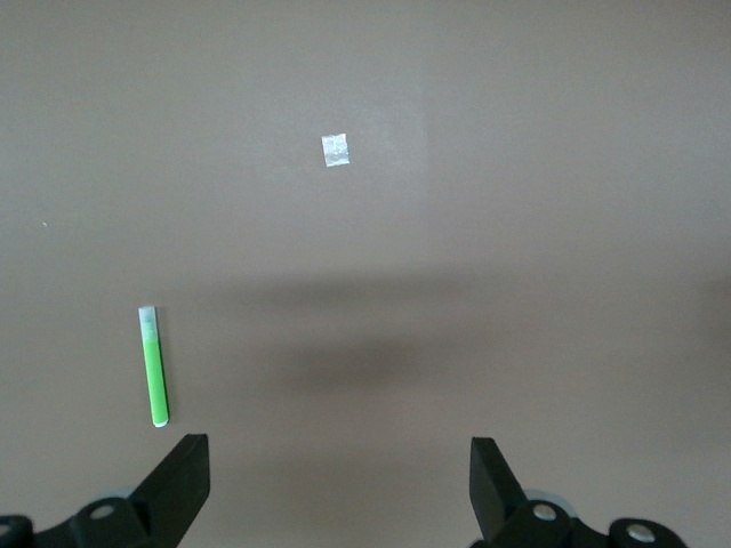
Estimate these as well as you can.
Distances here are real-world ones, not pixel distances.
the spot at pixel (1, 218) / the spot at pixel (296, 105) distance - 32 centimeters
camera range to the spot at pixel (296, 105) - 43 centimeters
the spot at pixel (227, 127) depth estimate - 43 centimeters
the spot at pixel (112, 515) distance to camera - 10 centimeters
the spot at pixel (247, 436) depth from viewpoint - 49 centimeters
